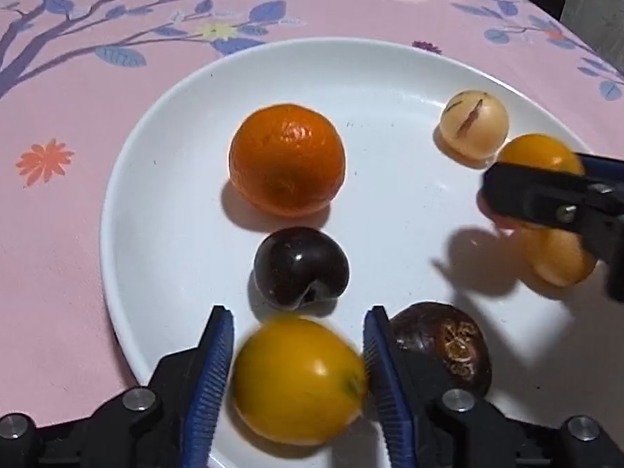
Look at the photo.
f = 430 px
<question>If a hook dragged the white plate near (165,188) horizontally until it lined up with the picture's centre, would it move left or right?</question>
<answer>right</answer>
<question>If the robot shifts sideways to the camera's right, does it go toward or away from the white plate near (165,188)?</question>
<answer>away from</answer>
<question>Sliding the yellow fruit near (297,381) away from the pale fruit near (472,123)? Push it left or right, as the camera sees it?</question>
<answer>left</answer>
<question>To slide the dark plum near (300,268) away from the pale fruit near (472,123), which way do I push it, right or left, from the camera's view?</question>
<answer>left</answer>
